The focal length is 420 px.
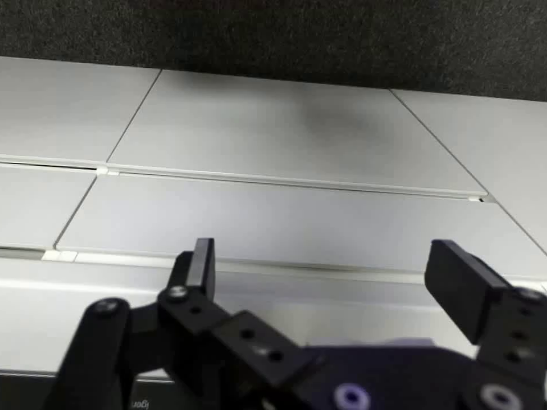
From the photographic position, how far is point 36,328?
420 millimetres

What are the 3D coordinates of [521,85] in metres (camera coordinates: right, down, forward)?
(0.619, -0.300, 1.090)

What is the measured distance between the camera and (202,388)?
10.2 cm

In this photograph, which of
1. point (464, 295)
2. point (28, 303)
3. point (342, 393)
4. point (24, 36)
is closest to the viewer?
point (342, 393)

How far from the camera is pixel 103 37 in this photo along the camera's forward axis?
97.3 centimetres

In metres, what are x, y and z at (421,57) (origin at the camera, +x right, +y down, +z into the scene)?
(0.357, -0.359, 1.038)

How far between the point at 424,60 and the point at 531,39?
0.796 feet

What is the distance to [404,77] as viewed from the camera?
1065mm

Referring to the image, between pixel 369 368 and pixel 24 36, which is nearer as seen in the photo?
pixel 369 368

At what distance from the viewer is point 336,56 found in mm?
1027

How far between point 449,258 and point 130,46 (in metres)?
1.01

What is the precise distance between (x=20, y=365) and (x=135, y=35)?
781mm

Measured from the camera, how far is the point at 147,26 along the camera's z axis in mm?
962

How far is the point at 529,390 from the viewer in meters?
0.08

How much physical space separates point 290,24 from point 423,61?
1.107 ft

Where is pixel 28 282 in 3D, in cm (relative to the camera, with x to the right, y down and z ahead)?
(-24.1, 7.7, 39.9)

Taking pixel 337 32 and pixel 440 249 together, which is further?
pixel 337 32

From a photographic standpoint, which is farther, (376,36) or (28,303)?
(376,36)

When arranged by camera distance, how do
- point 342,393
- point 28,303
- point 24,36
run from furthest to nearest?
1. point 24,36
2. point 28,303
3. point 342,393

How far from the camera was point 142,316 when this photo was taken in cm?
11.2

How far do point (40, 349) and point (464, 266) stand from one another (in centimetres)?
45.2

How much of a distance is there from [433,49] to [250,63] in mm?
441

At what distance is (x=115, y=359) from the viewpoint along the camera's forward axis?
0.292 ft
